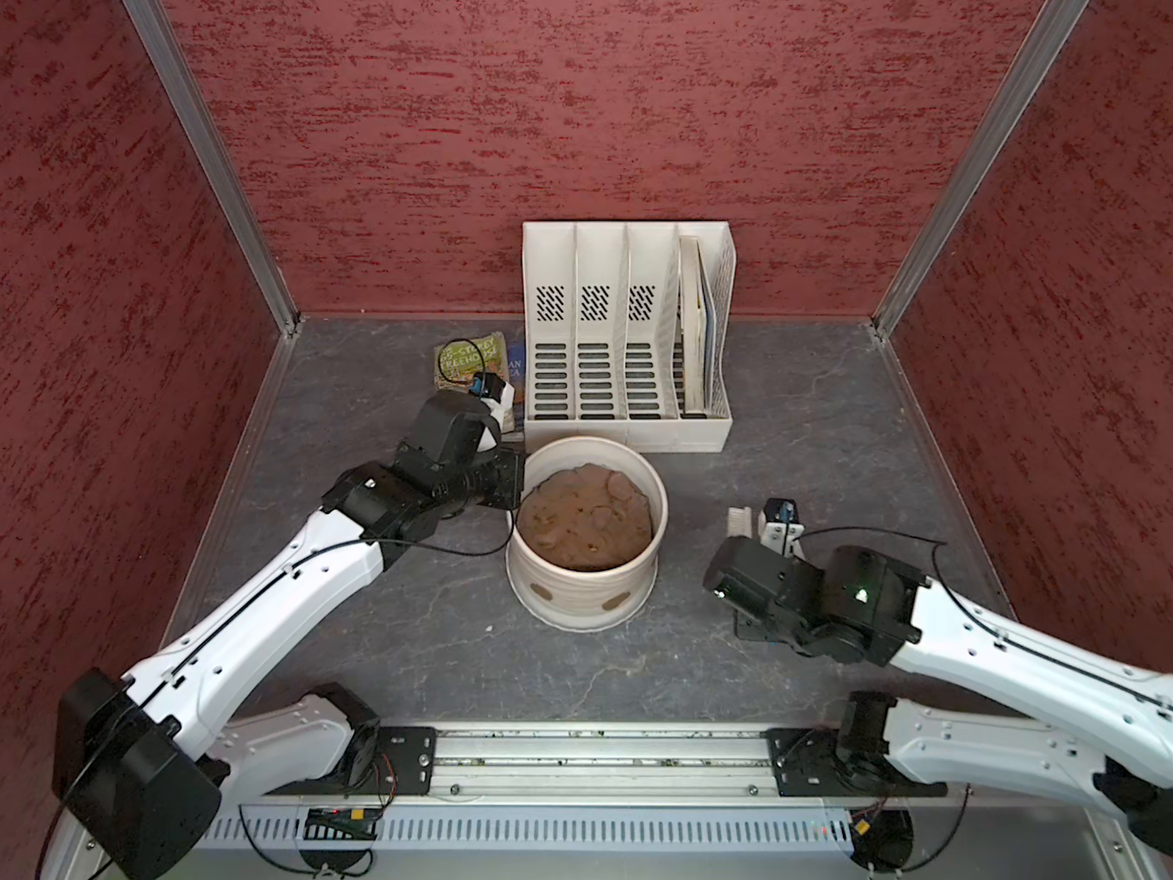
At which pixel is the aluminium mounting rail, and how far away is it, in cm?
(485, 774), 75.3 cm
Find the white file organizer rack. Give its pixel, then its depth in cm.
(630, 327), 116.4 cm
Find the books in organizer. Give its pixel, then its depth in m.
(698, 317), 0.918 m
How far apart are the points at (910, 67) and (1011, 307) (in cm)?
38.2
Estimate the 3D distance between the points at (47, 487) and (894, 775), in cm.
95.0
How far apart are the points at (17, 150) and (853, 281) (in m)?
1.262
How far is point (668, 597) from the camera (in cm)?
89.1
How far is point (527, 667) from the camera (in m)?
0.828
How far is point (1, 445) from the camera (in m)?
0.630
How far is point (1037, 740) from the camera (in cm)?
53.2
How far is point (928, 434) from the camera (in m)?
1.133
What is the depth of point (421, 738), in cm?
76.6
